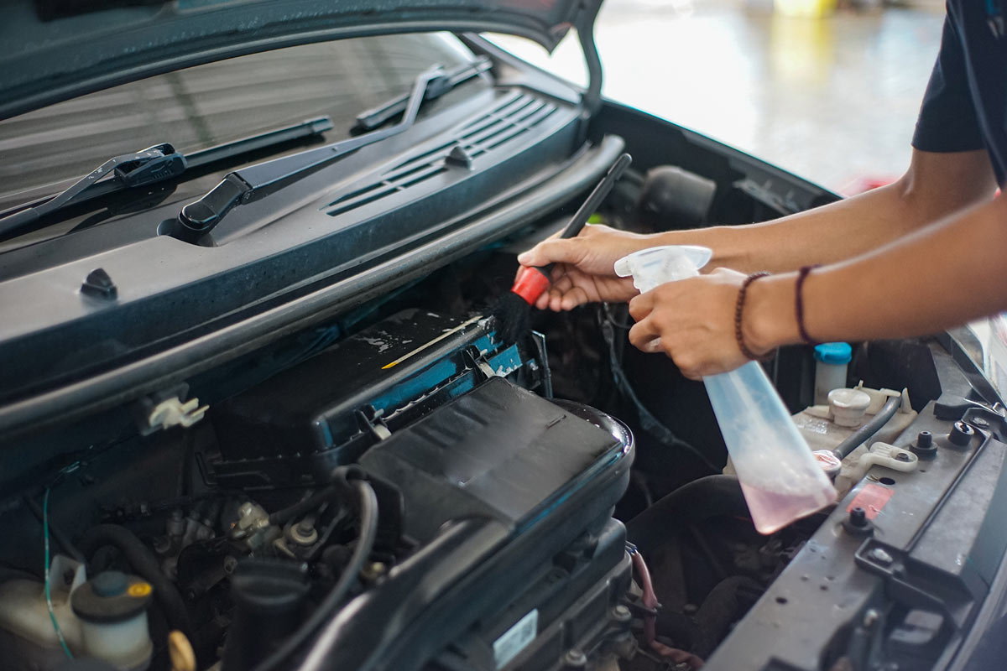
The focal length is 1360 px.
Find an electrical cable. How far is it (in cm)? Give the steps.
Location: (46, 571)
Edge pixels: (46, 487), (69, 658)
Size in pixels = √((69 - 46)² + (658 - 487)²) = 173 px
True size ≈ 12.6 cm
Depth = focal length × true size / size in pixels = 1360 × 12.6 / 173 = 99.1 cm
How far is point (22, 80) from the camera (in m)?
1.004
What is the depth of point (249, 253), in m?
1.078
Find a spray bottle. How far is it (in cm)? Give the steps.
Location: (746, 413)
Edge pixels: (654, 247), (802, 515)
Size in pixels = √((802 - 654)² + (515 - 247)²) = 306 px
True size ≈ 24.0 cm
Depth = focal length × true size / size in pixels = 1360 × 24.0 / 306 = 106.7 cm
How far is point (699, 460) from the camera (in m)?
1.352
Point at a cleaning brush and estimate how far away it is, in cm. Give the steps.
Location: (540, 275)
Edge pixels: (498, 333), (628, 154)
Size in pixels = √((628 - 498)² + (333 - 154)²) = 221 px
True size ≈ 19.0 cm
Depth = focal length × true size / size in pixels = 1360 × 19.0 / 221 = 116.9 cm
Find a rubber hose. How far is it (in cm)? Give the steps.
Location: (686, 510)
Edge pixels: (626, 536), (740, 486)
Size in pixels = √((740 - 626)² + (536 - 486)²) = 124 px
True size ≈ 11.1 cm
Depth = focal length × true size / size in pixels = 1360 × 11.1 / 124 = 121.7 cm
